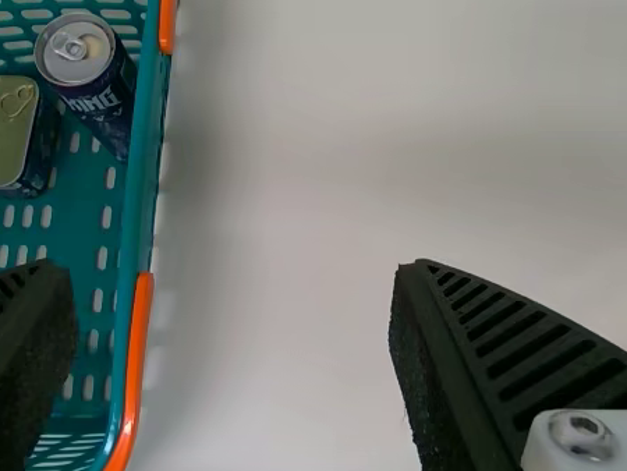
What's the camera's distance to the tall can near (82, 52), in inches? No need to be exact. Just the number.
13
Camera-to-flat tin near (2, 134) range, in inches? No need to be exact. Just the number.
17
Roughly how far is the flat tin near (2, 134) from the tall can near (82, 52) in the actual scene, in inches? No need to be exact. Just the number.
6
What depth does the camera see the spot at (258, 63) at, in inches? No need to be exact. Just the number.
14
